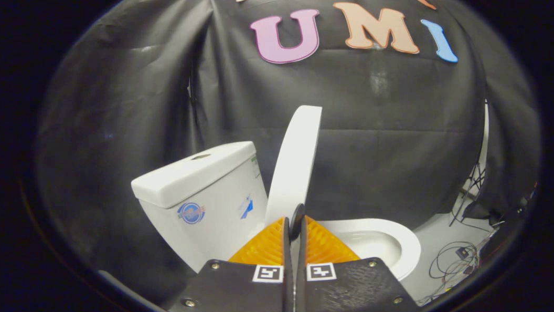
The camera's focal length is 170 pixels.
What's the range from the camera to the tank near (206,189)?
Around 29.0cm.
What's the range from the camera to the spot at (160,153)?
Around 51.9cm.
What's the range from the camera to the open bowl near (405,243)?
Around 33.3cm.
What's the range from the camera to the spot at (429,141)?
Around 53.4cm.
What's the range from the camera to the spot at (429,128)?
Around 52.1cm.
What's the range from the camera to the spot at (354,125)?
Around 63.7cm.
